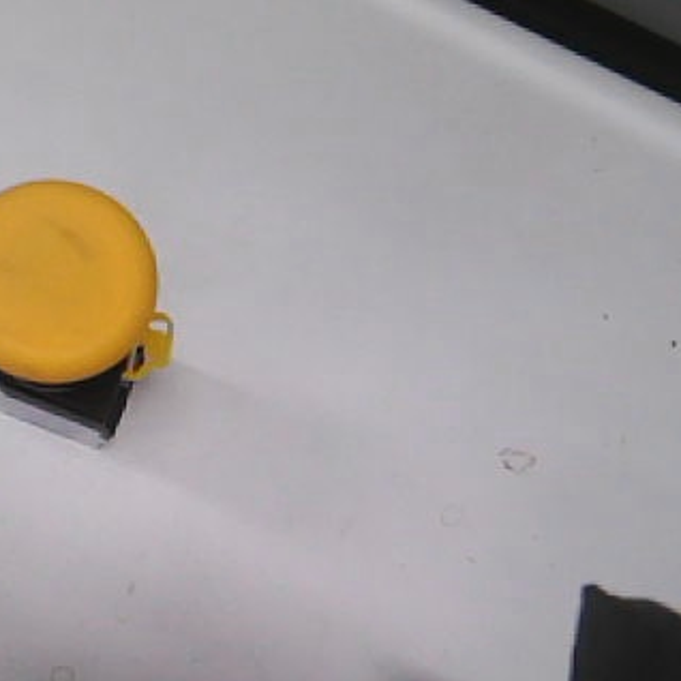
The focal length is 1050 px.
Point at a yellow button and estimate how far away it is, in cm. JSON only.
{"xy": [52, 262], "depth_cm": 19.2}
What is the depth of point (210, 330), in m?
0.271
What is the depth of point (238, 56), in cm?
28.9
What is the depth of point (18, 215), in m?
0.193
